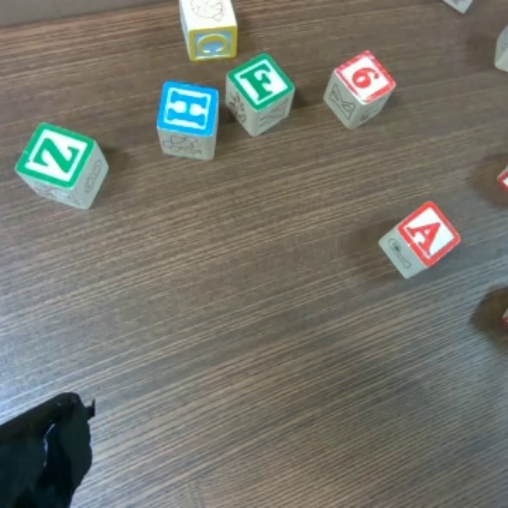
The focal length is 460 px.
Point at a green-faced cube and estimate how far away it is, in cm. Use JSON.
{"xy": [260, 85], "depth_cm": 25.8}
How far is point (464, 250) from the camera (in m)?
0.291
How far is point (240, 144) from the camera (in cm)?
28.0
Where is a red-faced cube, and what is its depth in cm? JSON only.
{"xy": [360, 85], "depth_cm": 27.2}
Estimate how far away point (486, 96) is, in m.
0.328
